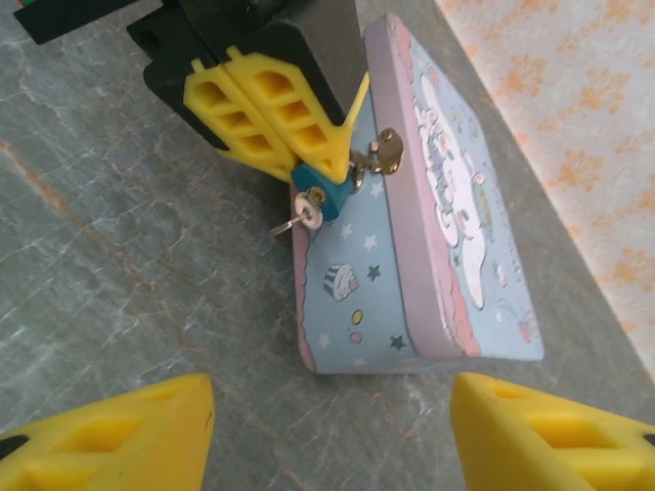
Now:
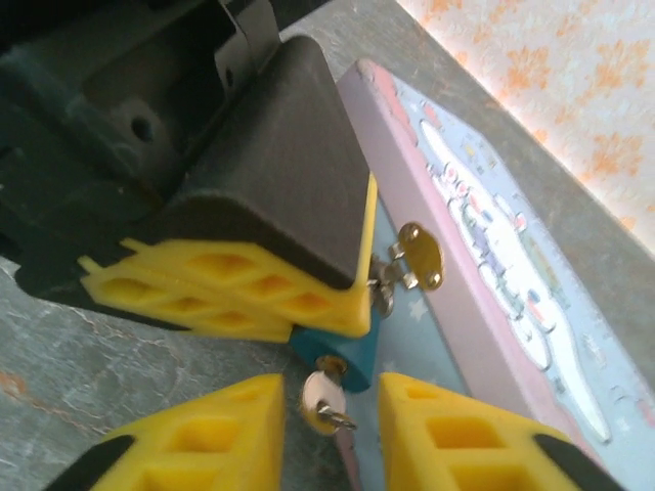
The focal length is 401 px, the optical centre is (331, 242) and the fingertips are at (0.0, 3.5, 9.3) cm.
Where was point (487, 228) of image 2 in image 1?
[446, 159]
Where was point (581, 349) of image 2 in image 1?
[489, 265]
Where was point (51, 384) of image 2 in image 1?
[84, 209]
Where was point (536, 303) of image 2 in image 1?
[465, 219]
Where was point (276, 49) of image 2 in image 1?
out of view
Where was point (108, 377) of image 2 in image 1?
[128, 218]
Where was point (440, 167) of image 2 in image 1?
[424, 105]
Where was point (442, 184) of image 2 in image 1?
[421, 115]
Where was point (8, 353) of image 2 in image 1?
[54, 176]
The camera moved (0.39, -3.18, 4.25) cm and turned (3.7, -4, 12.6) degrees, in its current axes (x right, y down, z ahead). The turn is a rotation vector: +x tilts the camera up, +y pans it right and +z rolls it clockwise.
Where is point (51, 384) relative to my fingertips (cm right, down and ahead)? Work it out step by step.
Same point in image 1: (84, 209)
Lens distortion: small
Corrected for the turn = (84, 209) rotated by (-3.7, 4, -12.6) degrees = (122, 285)
Shift in y = 285 - 384 = -99 px
Pixels from centre = 285 - 242 = 43 px
Depth = (focal length * move down - pixels from centre * move ahead) / shift = (401 * (-3.18) - 43 * 4.25) / (-99) = (-1275.18 - 182.75) / (-99) = -1457.93 / (-99) = 14.7 cm
Right of the camera ~ -10.4 cm
Down from the camera ~ 5.3 cm
From the fingertips = (right, down, depth) - fingertips = (-10.4, 5.3, 14.7) - (0.0, 3.5, 9.3) = (-10.4, 1.8, 5.4) cm
Between the fingers? no
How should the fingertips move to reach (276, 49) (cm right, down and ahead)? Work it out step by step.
Same point in image 1: out of view, so can't triangulate
Depth ~ 8.4 cm
Right of the camera = (x - centre x) * depth / focal length = (276 - 331) * 8.4 / 401 = -1.2 cm
Down from the camera = (y - centre y) * depth / focal length = (49 - 242) * 8.4 / 401 = -4.0 cm
From the fingertips = (right, down, depth) - fingertips = (-1.2, -4.0, 8.4) - (0.0, 3.5, 9.3) = (-1.2, -7.5, -0.9) cm
Between the fingers? no
